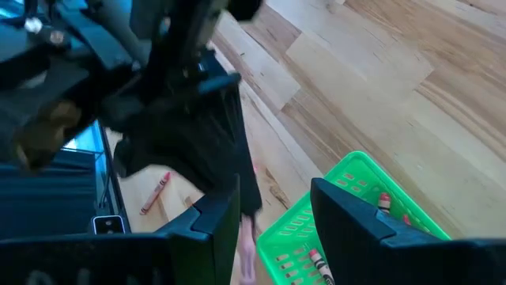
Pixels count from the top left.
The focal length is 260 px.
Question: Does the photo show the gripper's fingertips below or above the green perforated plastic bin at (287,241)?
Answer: Above

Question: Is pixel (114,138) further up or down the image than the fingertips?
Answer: Up

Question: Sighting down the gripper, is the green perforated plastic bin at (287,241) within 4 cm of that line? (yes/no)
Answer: No

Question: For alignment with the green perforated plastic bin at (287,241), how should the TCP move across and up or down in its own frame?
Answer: Right by 1.4 cm, down by 10.1 cm

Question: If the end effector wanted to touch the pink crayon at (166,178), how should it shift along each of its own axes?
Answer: Left by 15.1 cm, down by 13.1 cm, forward by 25.0 cm

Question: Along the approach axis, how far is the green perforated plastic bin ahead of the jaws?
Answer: 8.1 cm

